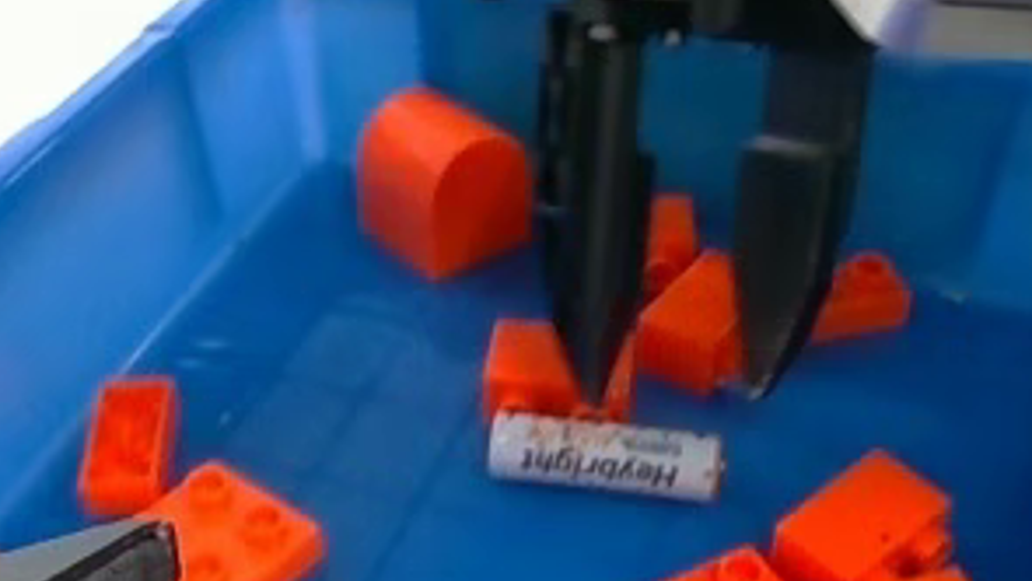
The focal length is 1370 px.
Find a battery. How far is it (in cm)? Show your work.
Position in the image: (529, 449)
Edges: (492, 443), (721, 470)
Span in the image = sqrt((721 - 492)**2 + (470 - 443)**2) = 231 px
Actual span ~ 4.6 cm
Distance from the camera = focal length * actual span / span in the image = 1370 * 4.6 / 231 = 27.3 cm
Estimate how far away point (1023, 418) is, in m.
0.28
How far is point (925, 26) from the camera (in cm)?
17.8
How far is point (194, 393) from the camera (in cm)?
29.9
